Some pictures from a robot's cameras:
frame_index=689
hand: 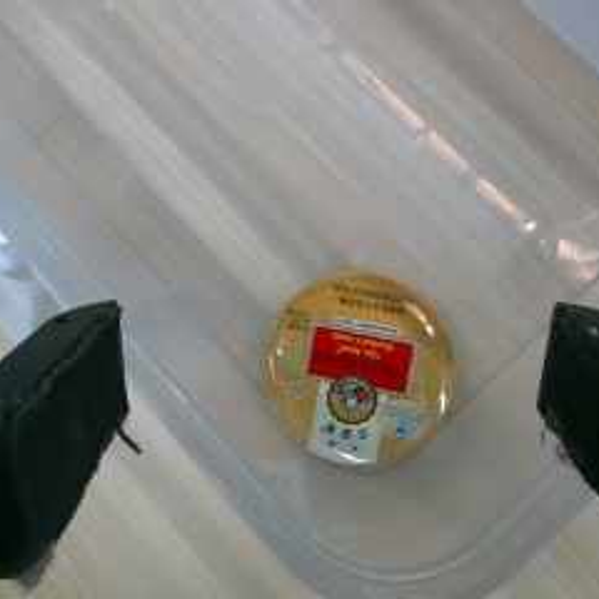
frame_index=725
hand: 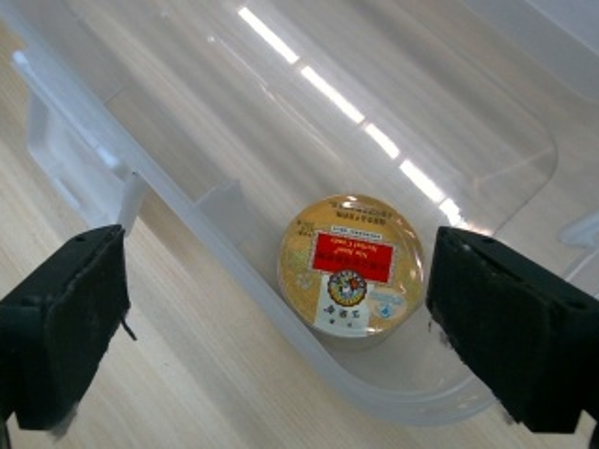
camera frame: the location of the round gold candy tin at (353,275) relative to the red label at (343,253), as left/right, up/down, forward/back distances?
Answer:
right by 0.2 inches / down by 0.4 inches / back by 0.1 inches
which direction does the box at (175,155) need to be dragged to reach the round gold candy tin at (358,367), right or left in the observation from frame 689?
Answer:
right
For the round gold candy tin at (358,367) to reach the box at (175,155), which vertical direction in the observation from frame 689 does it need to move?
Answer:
up
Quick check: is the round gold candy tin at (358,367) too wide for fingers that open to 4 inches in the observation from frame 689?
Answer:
no
